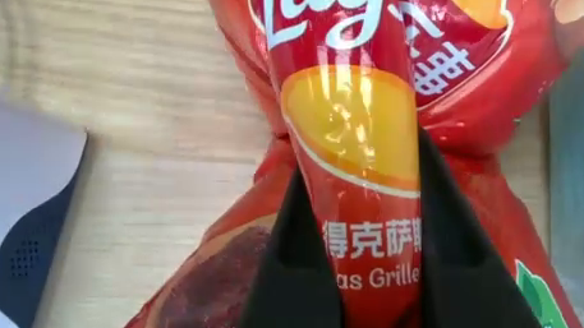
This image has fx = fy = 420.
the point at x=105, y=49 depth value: 0.198 meters
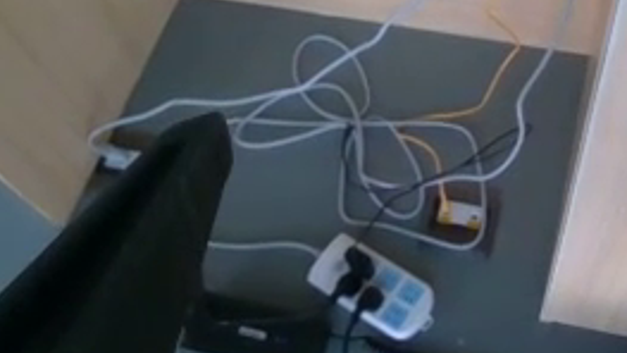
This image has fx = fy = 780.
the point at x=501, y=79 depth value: 1.173 meters
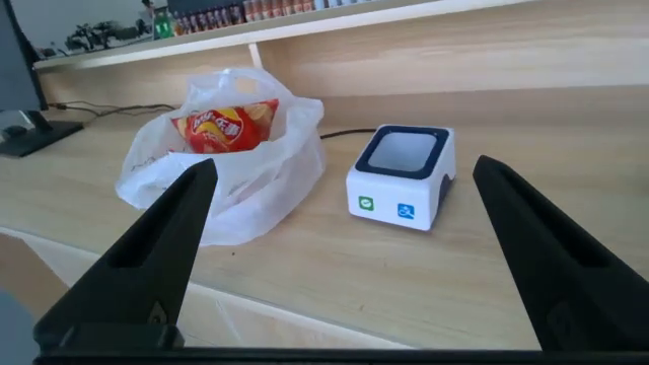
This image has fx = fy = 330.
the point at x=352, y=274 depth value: 0.325 meters
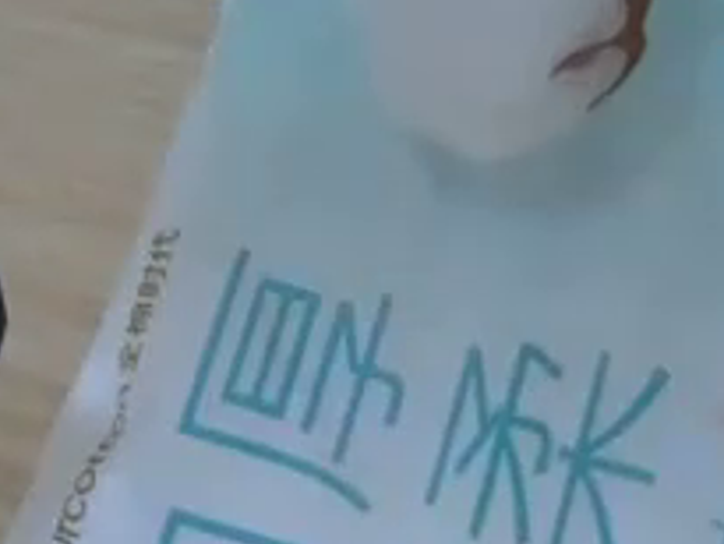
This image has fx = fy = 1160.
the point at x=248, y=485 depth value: 0.144 meters
